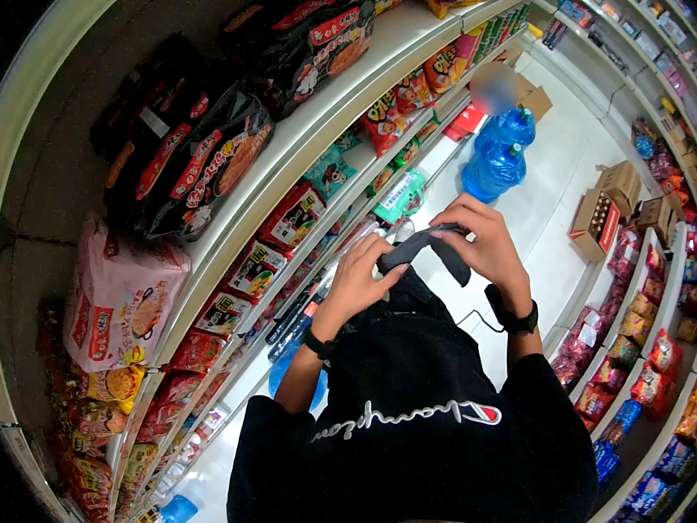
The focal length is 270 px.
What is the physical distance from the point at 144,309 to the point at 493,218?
451 mm

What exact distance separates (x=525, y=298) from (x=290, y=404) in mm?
386

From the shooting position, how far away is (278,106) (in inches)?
11.86

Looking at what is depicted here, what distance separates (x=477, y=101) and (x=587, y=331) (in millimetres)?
1273

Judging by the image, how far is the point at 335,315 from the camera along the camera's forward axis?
1.261 feet

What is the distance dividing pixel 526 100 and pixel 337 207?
126.1 cm

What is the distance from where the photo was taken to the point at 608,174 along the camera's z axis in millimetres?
975

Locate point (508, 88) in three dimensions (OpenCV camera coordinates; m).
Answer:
(0.819, -0.904, 0.985)

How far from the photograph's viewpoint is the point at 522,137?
2.986 ft

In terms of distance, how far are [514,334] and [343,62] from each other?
463mm

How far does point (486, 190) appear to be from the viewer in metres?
1.082

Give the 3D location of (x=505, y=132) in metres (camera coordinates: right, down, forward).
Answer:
(0.689, -0.578, 0.936)

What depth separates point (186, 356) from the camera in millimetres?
579

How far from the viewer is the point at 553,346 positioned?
101.8cm

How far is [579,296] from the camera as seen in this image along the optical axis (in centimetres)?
101.5

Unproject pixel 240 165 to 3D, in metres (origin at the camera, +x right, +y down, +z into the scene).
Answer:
(-0.143, -0.124, 0.313)

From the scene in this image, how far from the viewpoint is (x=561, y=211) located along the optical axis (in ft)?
3.779

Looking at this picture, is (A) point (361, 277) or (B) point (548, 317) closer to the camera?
(A) point (361, 277)

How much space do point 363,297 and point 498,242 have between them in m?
0.202
